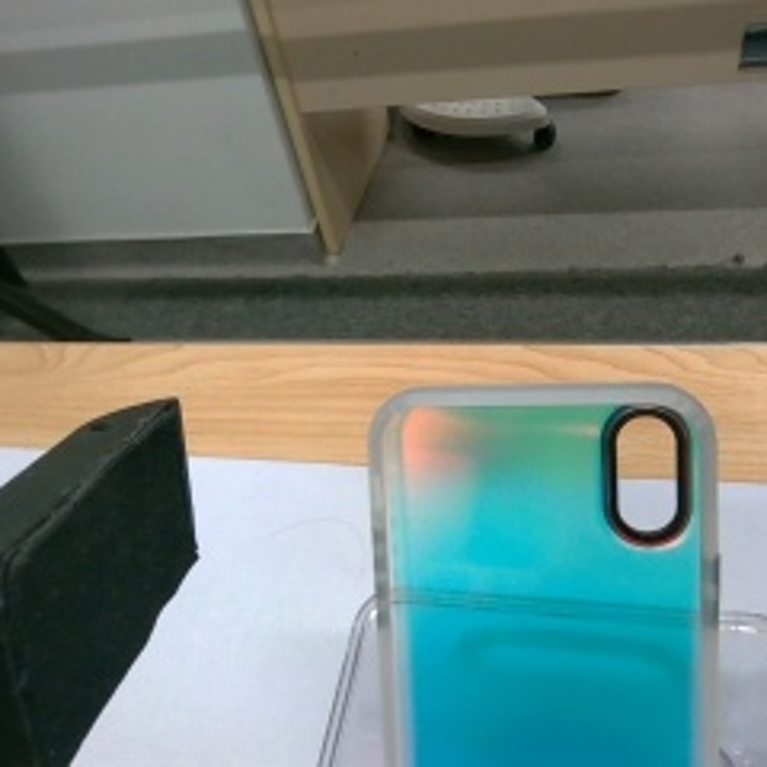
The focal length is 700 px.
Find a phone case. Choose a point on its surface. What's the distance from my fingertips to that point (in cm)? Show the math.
Where the fingertips would meet: at (494, 422), depth ≈ 11.2 cm
Phone case: at (551, 615), depth ≈ 15.4 cm
Forward = object depth - fingertip depth = 15.4 - 11.2 = 4.2 cm
Right of the fingertips ≈ 1.6 cm
Down from the fingertips ≈ 4.5 cm
Distance = √(forward² + right² + down²) = √(4.2² + 1.6² + 4.5²) = 6.4 cm
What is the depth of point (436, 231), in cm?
156.5
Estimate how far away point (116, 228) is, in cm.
155.8
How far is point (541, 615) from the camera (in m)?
0.154
